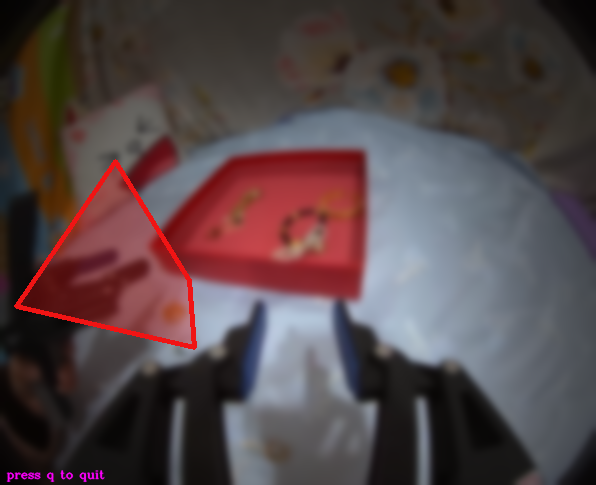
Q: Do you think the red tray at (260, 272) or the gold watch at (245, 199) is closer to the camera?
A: red tray
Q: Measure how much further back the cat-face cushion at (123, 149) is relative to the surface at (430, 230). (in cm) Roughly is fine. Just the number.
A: 16
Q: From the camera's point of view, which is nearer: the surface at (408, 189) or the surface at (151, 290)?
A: surface at (151, 290)
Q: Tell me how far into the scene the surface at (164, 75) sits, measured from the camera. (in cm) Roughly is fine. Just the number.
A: 43
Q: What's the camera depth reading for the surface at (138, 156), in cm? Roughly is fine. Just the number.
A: 44
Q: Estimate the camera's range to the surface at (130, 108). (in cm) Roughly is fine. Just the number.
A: 41
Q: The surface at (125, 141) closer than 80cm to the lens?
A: yes
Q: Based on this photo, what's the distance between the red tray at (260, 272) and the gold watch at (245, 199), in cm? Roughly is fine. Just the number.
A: 18
